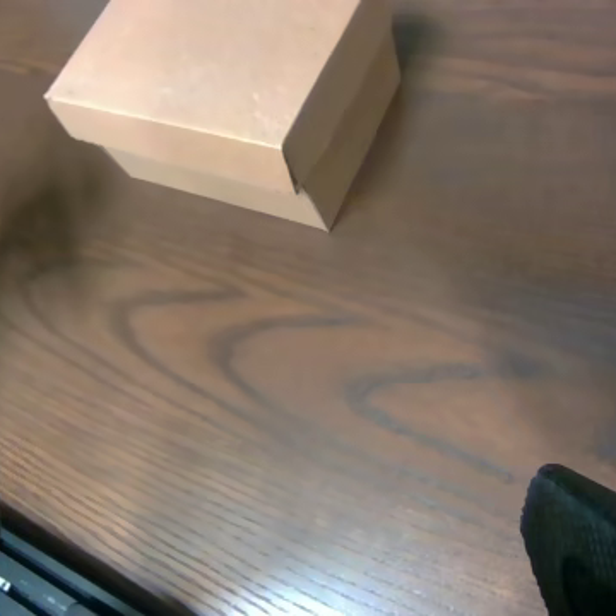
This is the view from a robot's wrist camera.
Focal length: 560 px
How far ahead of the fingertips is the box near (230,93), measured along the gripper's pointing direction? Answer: Around 27.5 centimetres
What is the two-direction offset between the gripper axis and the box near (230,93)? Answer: 1.7 centimetres left / 5.0 centimetres up
